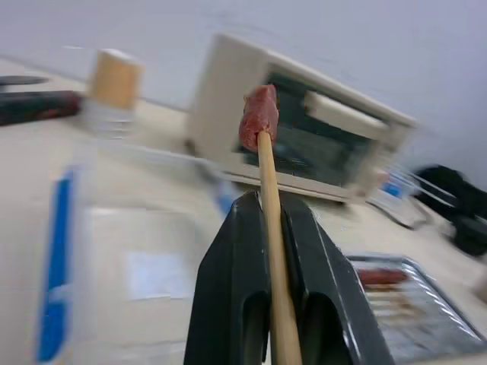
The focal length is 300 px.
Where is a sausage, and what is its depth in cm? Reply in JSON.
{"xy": [261, 114], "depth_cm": 13.8}
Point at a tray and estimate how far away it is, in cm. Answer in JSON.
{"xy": [423, 327], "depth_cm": 31.4}
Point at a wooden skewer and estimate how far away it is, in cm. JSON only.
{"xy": [284, 341], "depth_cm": 5.7}
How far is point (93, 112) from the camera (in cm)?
41.0
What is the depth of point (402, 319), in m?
0.309
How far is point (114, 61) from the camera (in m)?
0.405
